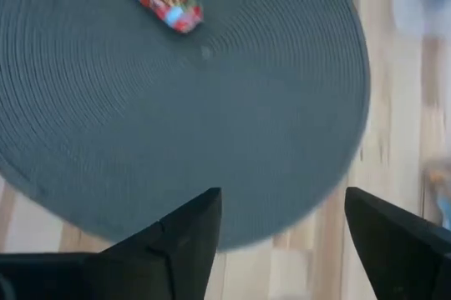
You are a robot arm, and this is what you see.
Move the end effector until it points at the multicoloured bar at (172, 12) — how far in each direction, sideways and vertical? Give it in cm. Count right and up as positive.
[-8.7, +8.6]

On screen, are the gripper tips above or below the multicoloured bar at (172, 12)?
below

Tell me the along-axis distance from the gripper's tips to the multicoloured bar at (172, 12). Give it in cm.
17.1

